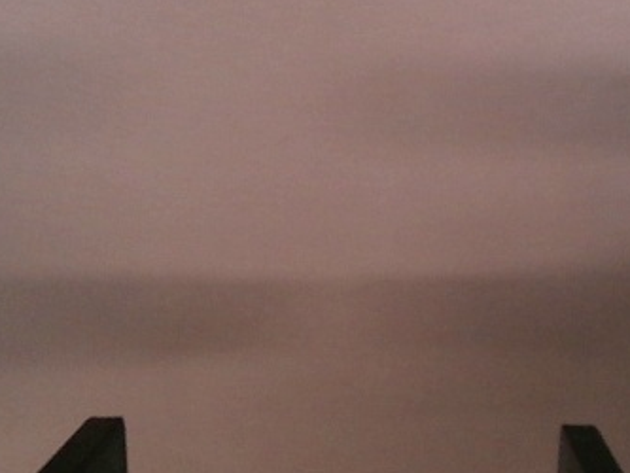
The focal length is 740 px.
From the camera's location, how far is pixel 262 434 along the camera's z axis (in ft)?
0.975

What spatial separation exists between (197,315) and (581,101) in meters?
0.162

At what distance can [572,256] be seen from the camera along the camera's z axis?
0.908 feet

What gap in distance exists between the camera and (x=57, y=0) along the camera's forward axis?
0.242 metres

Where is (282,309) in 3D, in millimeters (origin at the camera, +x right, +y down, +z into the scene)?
(-11, 27, 280)

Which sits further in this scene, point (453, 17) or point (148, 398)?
point (148, 398)

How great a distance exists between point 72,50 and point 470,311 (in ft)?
0.560

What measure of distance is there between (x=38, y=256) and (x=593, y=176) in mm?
204

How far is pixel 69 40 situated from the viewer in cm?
24.6

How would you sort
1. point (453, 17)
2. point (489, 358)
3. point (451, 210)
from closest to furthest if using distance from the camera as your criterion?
point (453, 17), point (451, 210), point (489, 358)

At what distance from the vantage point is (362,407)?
29.5 centimetres

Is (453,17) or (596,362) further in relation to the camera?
(596,362)

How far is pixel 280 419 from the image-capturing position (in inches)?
11.63

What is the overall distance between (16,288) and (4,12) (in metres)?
0.096

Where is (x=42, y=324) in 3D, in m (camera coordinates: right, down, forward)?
(-0.098, 0.031, 0.279)

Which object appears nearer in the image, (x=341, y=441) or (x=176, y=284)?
(x=176, y=284)

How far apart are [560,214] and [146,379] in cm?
16.8

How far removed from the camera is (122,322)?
280 mm

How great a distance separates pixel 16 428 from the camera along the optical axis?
29.3 cm

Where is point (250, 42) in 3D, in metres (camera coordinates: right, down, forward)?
(-0.021, -0.066, 0.248)

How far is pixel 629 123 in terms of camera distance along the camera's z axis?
0.260 meters

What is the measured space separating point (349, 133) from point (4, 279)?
133 millimetres

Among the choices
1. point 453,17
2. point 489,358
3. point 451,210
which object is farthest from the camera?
point 489,358
